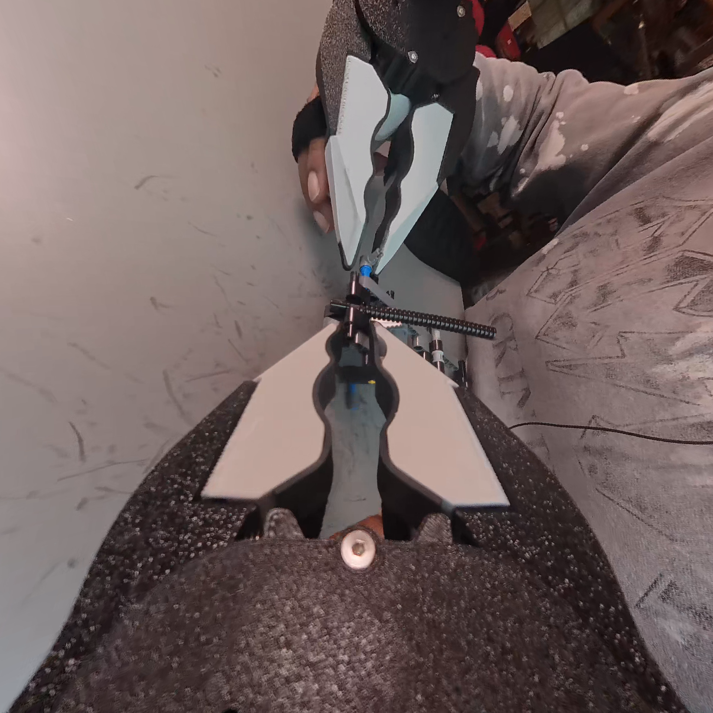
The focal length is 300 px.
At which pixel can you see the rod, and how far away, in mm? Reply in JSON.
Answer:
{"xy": [432, 322], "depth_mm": 157}

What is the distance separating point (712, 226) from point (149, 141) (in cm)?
34.8

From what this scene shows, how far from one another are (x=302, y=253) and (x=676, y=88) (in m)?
0.36

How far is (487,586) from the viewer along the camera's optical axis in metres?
0.05

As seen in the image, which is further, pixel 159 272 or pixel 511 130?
pixel 511 130

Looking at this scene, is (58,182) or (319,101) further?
(319,101)

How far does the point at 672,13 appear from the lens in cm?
358.7

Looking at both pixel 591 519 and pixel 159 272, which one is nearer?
pixel 159 272

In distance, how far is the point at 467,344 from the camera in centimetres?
34.4

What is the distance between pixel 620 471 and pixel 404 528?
0.466ft

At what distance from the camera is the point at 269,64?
25.3 cm

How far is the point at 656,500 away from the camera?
0.17m

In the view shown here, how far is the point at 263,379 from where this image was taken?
0.321ft

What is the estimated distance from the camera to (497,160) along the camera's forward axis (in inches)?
12.83

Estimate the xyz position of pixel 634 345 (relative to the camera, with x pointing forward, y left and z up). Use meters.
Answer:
(0.201, -0.187, 0.007)

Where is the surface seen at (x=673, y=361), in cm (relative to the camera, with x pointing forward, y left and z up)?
(18.4, -19.5, -0.3)

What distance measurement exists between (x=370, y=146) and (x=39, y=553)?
0.21 m

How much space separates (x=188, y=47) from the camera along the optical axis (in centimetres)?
19.7
